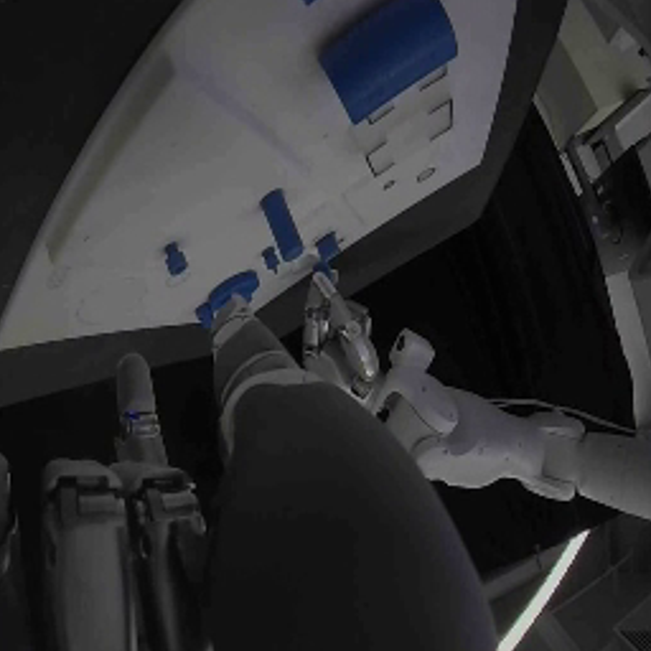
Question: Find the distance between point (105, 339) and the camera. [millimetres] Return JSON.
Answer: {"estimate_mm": 307}

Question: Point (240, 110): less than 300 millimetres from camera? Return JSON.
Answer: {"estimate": true}

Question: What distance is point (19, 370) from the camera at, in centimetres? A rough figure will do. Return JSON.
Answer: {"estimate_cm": 23}

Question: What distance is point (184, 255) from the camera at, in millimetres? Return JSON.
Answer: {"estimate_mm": 230}

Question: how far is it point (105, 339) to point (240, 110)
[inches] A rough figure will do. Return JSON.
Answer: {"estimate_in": 10}

